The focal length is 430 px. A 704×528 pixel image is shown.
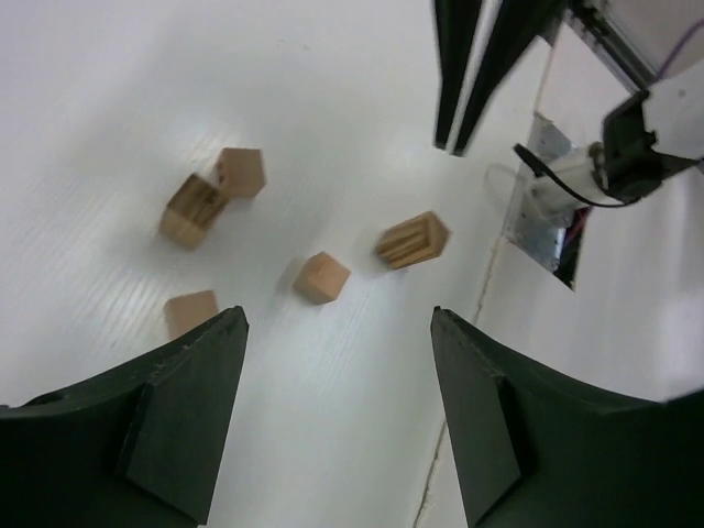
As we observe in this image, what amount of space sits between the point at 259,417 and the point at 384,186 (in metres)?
0.240

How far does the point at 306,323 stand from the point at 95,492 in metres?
0.292

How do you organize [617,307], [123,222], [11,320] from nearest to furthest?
[11,320] → [123,222] → [617,307]

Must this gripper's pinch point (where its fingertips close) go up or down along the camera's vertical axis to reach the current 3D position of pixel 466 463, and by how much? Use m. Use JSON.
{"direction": "down", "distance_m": 0.030}

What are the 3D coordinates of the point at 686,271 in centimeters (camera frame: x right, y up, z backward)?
(52.8, -1.1, -68.1)

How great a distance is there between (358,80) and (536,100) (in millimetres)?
287

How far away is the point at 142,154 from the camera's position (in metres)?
0.320

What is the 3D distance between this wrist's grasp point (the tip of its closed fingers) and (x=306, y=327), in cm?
21.3

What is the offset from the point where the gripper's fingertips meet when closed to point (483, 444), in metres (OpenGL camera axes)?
(0.033, -0.019, 0.060)

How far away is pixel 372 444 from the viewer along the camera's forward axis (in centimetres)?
36.4

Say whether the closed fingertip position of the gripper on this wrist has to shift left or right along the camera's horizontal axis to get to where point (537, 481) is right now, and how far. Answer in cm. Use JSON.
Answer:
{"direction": "right", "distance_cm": 3.5}

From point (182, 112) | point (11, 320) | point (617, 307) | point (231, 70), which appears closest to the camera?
point (11, 320)

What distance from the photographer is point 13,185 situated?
0.277 m

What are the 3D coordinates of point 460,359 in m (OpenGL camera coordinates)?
(0.026, -0.024, -0.107)

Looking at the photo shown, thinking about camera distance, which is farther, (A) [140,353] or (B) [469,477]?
(A) [140,353]

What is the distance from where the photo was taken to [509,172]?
0.526 metres

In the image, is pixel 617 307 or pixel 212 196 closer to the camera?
pixel 212 196

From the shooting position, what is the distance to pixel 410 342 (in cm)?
40.4

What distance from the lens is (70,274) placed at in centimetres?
28.3

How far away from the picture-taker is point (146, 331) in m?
0.298

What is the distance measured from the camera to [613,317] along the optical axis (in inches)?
21.97

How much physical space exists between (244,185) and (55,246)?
13.2cm

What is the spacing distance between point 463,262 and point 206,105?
289 millimetres

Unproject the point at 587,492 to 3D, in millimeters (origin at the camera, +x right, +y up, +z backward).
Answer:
(30, -30, -55)

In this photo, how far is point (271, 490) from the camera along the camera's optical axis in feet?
1.040

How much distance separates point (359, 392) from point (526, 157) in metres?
0.332

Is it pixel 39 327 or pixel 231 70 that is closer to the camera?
pixel 39 327
